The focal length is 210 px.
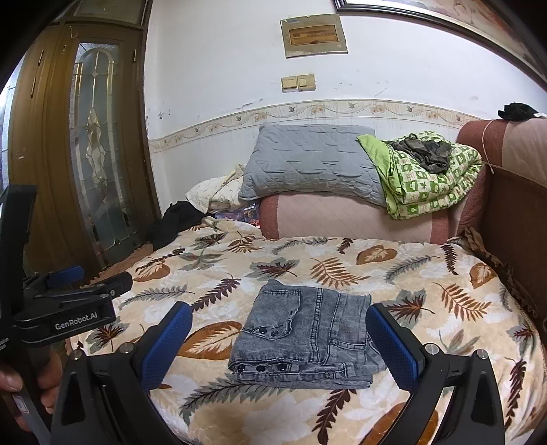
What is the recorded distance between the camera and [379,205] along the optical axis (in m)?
0.701

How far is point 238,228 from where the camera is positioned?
34.19 inches

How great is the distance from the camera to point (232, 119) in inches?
40.14

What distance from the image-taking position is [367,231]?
0.736 m

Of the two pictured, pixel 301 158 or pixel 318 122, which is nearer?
pixel 301 158

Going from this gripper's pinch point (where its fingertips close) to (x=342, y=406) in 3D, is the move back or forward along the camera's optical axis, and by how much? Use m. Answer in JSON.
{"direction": "forward", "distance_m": 0.099}

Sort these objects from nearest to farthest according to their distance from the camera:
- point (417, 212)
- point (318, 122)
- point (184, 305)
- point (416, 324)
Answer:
point (184, 305)
point (416, 324)
point (417, 212)
point (318, 122)

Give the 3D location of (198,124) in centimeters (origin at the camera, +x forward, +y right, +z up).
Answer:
(108.8, -48.6, 71.8)

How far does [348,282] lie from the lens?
0.524m

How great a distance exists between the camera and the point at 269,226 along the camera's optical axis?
0.871 m

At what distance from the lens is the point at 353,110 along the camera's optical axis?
32.29 inches

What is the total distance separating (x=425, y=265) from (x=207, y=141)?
1.254 meters

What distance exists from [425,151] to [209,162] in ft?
3.718

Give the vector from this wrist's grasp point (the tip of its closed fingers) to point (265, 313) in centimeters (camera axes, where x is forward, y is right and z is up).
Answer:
(25.8, -2.4, -10.3)

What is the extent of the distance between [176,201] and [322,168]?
109.3cm

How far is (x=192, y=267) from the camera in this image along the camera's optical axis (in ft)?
2.079

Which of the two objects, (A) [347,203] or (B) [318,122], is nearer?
(A) [347,203]

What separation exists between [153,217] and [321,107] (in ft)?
4.224

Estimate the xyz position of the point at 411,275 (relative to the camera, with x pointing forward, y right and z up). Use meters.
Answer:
(0.498, 0.375, -0.097)

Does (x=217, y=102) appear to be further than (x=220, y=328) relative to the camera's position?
Yes

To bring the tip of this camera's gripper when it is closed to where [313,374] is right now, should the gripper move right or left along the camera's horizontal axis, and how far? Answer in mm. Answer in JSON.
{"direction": "right", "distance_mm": 53}

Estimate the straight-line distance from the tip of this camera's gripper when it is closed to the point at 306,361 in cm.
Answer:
21.2

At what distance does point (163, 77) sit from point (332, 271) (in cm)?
163.1

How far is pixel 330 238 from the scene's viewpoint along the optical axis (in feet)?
2.578

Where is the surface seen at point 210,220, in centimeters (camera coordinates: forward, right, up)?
(93.8, -31.1, 9.7)

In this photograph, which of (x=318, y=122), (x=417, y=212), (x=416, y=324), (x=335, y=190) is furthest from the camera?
(x=318, y=122)

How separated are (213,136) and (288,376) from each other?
1.230 metres
